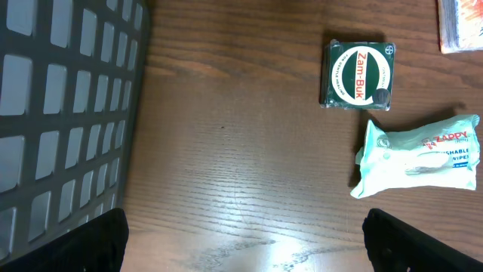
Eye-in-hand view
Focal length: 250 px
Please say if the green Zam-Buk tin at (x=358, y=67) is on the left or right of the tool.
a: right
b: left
a: right
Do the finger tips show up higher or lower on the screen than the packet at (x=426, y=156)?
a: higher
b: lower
b: lower
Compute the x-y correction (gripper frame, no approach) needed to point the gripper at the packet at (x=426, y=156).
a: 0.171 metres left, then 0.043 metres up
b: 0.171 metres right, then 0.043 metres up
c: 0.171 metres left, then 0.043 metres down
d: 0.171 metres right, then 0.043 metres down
d: 0.171 metres right, then 0.043 metres down
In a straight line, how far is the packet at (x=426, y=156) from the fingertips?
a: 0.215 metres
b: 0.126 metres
a: 0.215 metres
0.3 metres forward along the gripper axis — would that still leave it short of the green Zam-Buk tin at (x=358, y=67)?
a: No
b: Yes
a: No
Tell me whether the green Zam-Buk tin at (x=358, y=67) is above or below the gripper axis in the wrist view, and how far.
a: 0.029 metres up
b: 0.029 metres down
a: 0.029 metres up
